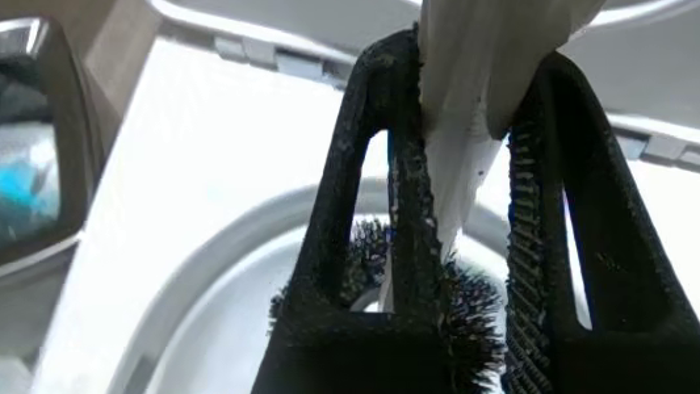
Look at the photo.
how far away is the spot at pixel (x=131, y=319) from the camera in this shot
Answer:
about 51 centimetres
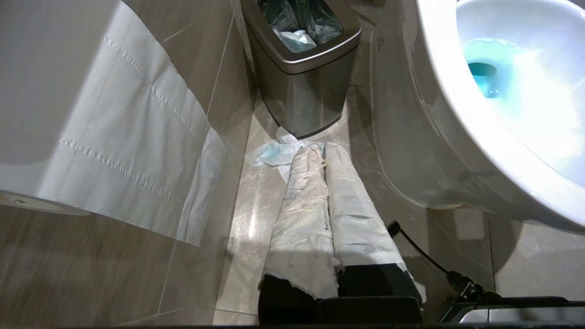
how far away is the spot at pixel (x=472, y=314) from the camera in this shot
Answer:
about 41 centimetres
